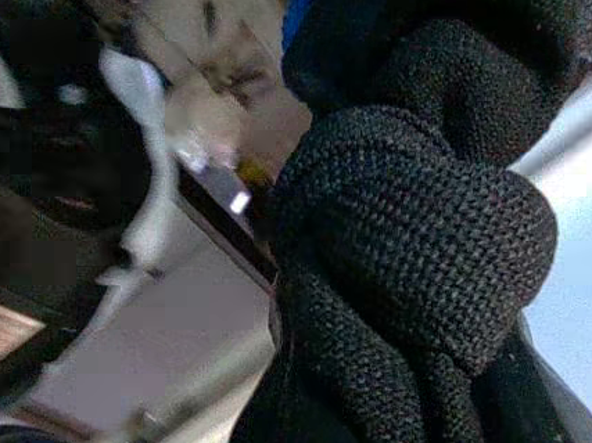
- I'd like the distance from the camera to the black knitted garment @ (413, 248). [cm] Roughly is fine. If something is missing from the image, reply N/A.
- 6 cm
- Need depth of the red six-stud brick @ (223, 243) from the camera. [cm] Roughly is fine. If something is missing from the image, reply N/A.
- N/A
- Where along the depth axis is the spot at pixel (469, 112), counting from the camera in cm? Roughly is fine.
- 8 cm
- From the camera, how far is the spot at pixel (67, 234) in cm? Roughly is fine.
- 33 cm
